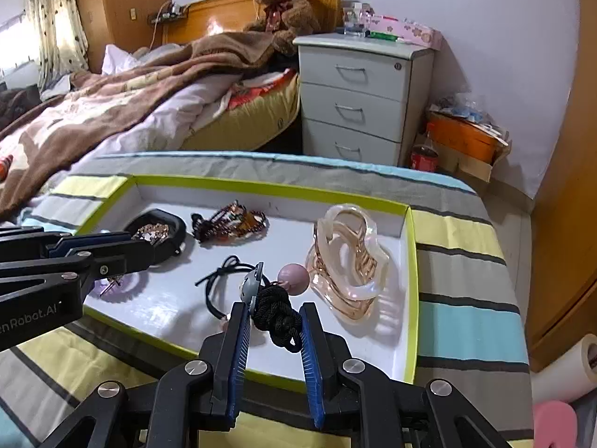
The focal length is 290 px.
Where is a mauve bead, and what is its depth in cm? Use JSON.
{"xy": [292, 277], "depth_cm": 12.7}
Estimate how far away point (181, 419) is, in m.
0.06
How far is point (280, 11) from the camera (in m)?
0.86
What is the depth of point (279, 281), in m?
0.13
